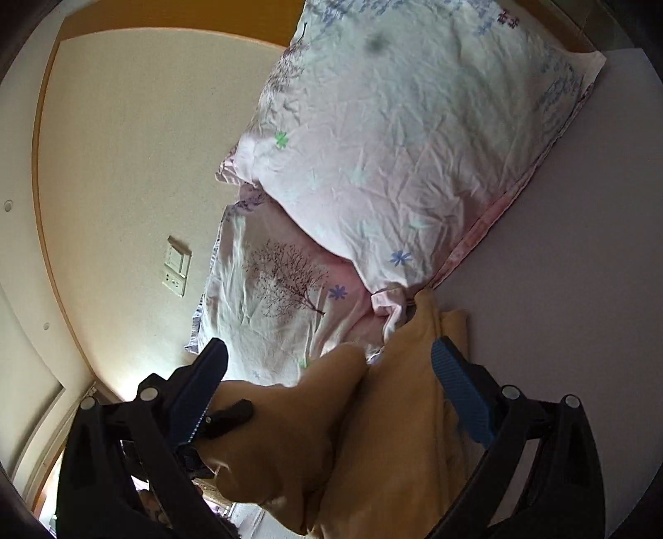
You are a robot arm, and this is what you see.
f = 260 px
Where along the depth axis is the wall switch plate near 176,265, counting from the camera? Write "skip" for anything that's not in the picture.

61.1 cm.

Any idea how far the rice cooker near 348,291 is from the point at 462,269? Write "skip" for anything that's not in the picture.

skip

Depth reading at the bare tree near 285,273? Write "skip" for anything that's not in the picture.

38.2 cm.

